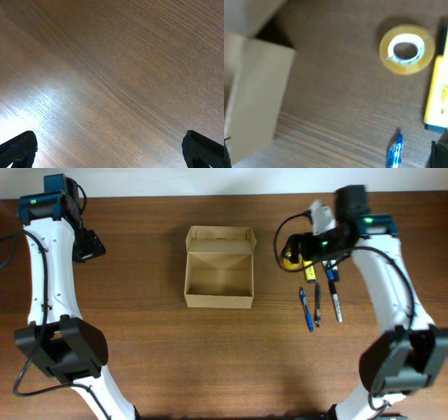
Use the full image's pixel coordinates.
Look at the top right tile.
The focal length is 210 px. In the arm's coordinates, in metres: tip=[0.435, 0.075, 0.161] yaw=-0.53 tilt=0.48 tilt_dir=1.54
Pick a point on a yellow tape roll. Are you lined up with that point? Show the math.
Yellow tape roll: at (406, 49)
Spot straight below the gripper: (365, 103)
Error right in the image ≈ 0.049 m
Error up in the image ≈ 0.065 m
Image right, in the arm's axes = (cos(yaw), sin(yaw)) = (cos(-0.53), sin(-0.53)) = (0.863, -0.506)
Image up, in the arm's axes = (-sin(yaw), cos(yaw)) = (0.506, 0.863)
Move = error right * image right + error up * image up = 0.049 * (0.863, -0.506) + 0.065 * (0.506, 0.863) = (0.075, 0.031) m
New position = tip + move = (0.435, 0.075) + (0.075, 0.031) = (0.510, 0.106) m
Distance to move = sqrt(0.075^2 + 0.031^2) = 0.081 m
Lined up (within 0.02 m)? 0.081 >= 0.02, so no
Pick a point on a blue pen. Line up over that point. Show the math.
Blue pen: at (392, 166)
Spot straight below the gripper: (365, 103)
Error right in the image ≈ 0.034 m
Error up in the image ≈ -0.074 m
Image right, in the arm's axes = (cos(yaw), sin(yaw)) = (cos(-0.53), sin(-0.53)) = (0.863, -0.506)
Image up, in the arm's axes = (-sin(yaw), cos(yaw)) = (0.506, 0.863)
Move = error right * image right + error up * image up = 0.034 * (0.863, -0.506) + (-0.074) * (0.506, 0.863) = (-0.008, -0.081) m
New position = tip + move = (0.435, 0.075) + (-0.008, -0.081) = (0.427, -0.006) m
Distance to move = sqrt((-0.008)^2 + (-0.081)^2) = 0.081 m
Lined up already (within 0.02 m)? 0.081 >= 0.02, so no
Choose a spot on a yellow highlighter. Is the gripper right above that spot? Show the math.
Yellow highlighter: at (444, 86)
Spot straight below the gripper: (365, 103)
Error right in the image ≈ 0.087 m
Error up in the image ≈ 0.024 m
Image right, in the arm's axes = (cos(yaw), sin(yaw)) = (cos(-0.53), sin(-0.53)) = (0.863, -0.506)
Image up, in the arm's axes = (-sin(yaw), cos(yaw)) = (0.506, 0.863)
Move = error right * image right + error up * image up = 0.087 * (0.863, -0.506) + 0.024 * (0.506, 0.863) = (0.087, -0.023) m
New position = tip + move = (0.435, 0.075) + (0.087, -0.023) = (0.522, 0.052) m
Distance to move = sqrt(0.087^2 + (-0.023)^2) = 0.090 m
Lined up (within 0.02 m)? 0.090 >= 0.02, so no
